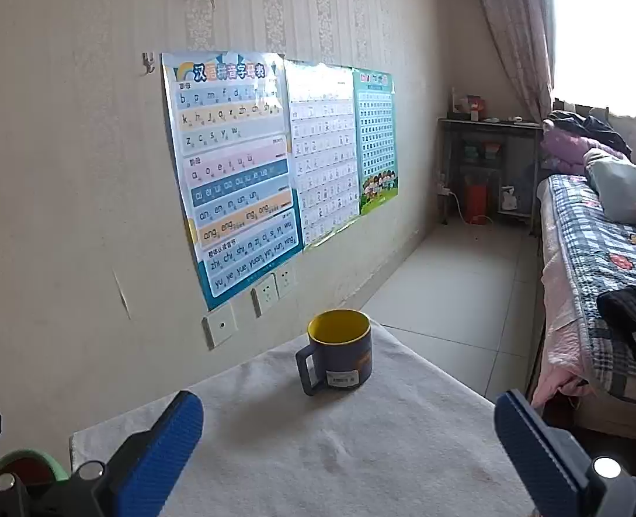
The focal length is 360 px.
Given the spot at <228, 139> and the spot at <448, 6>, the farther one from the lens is the spot at <448, 6>.
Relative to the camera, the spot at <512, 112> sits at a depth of 83.2 inches.
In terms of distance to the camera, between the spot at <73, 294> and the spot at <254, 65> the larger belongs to the spot at <254, 65>.
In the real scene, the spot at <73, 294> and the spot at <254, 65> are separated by 26.3 inches, point to point.
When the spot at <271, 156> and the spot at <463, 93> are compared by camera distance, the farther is the spot at <463, 93>.
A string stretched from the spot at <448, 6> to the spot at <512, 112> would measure 36.4 inches.
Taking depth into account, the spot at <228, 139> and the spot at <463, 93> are 83.3 inches apart.
